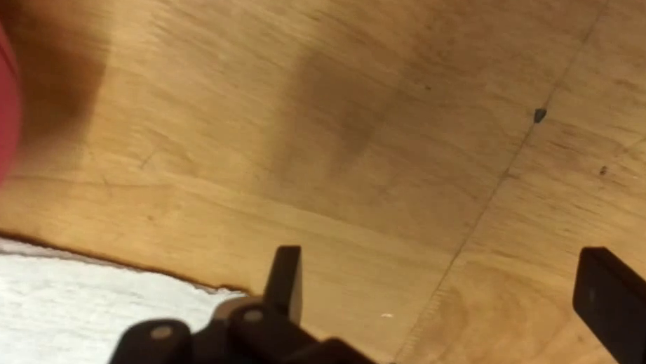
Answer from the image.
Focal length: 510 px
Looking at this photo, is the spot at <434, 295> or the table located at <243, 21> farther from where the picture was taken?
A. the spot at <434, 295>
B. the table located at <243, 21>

A

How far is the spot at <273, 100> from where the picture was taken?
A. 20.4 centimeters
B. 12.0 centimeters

A

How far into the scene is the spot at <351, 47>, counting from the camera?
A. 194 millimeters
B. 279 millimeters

A

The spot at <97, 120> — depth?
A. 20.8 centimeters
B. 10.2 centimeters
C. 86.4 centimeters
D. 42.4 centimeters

A

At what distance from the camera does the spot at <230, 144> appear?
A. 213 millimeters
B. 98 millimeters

A

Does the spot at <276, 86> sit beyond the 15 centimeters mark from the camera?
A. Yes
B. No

A

